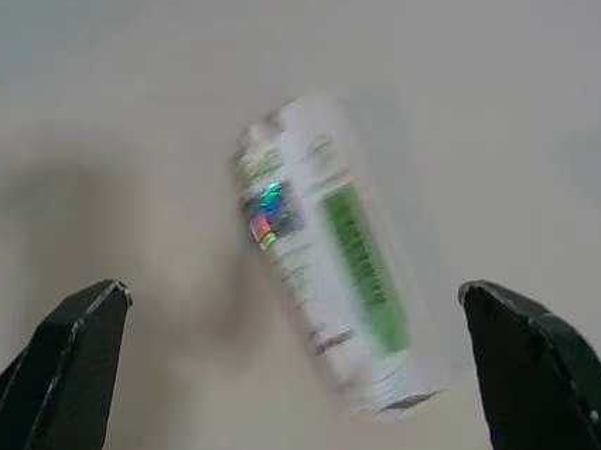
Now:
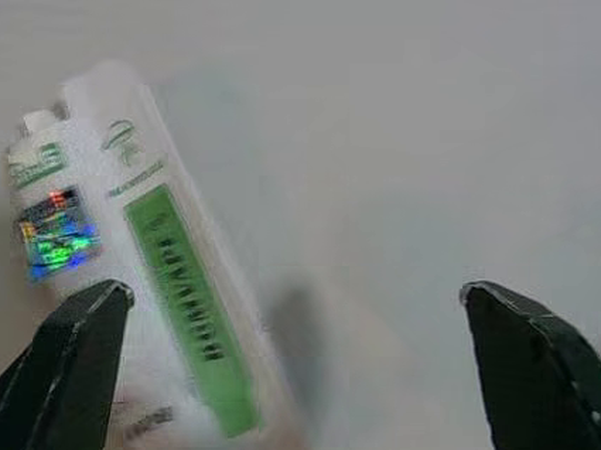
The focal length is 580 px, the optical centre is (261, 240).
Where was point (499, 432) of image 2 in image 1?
on the gripper
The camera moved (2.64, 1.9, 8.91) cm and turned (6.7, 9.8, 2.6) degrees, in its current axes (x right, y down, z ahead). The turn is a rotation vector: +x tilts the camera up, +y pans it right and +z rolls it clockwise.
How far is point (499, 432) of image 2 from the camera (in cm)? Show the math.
In image 1: it moves with the camera, so can't triangulate
Depth ≈ 9.2 cm
